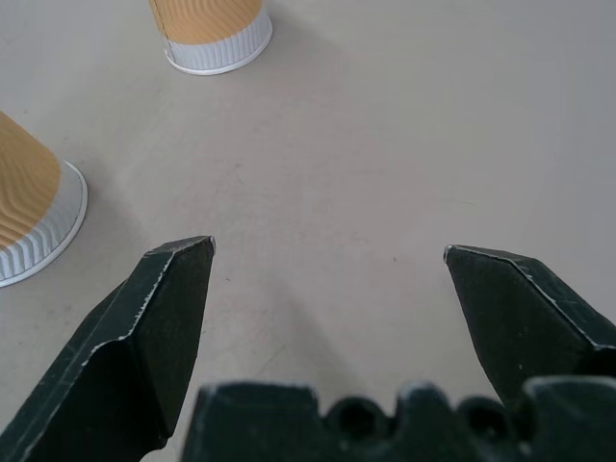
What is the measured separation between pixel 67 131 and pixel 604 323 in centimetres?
24.5

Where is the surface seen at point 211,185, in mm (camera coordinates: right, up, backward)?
(-45, 22, -187)

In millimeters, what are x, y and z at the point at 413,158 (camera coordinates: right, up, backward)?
(55, 36, -188)

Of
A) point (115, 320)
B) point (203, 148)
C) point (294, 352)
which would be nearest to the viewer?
point (115, 320)

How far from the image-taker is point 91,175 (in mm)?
193

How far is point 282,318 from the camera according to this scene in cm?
15.3

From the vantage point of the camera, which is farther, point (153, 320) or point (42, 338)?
point (42, 338)

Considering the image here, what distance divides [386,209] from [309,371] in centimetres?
7.9

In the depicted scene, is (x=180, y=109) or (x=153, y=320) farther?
(x=180, y=109)

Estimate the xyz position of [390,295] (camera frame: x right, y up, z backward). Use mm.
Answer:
(35, -26, -154)

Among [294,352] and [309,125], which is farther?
[309,125]

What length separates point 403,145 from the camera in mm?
192

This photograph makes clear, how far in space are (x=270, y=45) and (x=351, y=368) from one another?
19.6cm

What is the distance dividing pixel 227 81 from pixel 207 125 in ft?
0.12

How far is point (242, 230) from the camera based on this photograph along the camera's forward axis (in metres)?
0.17

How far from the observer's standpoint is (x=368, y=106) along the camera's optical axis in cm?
20.6

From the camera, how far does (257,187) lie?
185mm

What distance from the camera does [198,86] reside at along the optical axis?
0.728ft

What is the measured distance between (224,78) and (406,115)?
108 mm

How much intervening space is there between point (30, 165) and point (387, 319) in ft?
0.52

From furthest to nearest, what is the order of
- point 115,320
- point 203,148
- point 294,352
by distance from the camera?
point 203,148 > point 294,352 > point 115,320

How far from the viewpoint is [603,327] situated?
6.0 centimetres

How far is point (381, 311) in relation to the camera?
15.1 cm
